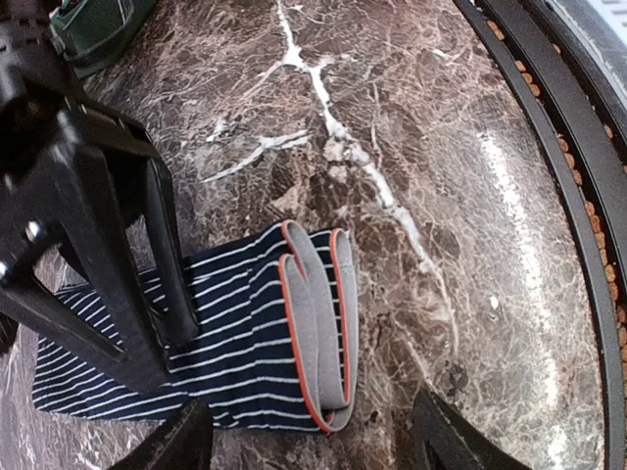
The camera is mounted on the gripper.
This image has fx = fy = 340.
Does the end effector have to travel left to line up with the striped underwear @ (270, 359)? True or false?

True

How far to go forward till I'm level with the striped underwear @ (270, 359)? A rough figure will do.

Approximately 3 centimetres

